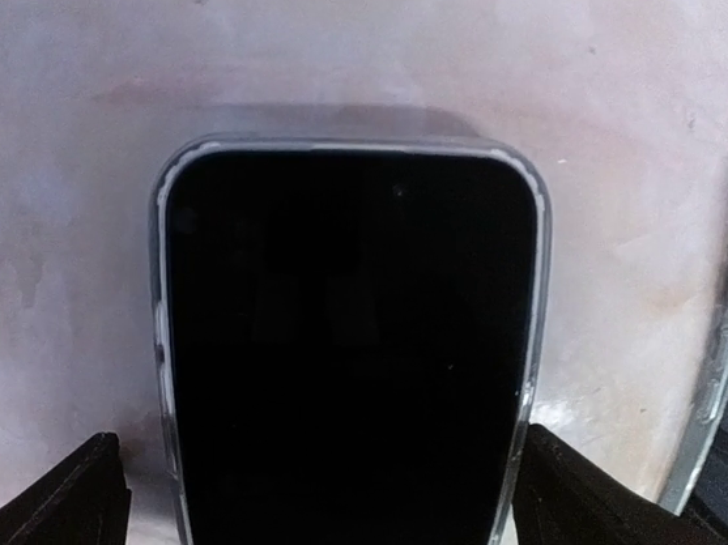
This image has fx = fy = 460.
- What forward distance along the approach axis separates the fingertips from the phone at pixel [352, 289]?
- about 0.8 centimeters
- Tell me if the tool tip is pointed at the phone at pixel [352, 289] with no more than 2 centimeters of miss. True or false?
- false
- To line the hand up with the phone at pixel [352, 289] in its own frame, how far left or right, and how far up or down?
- right: 0.6 centimeters, up: 4.1 centimeters
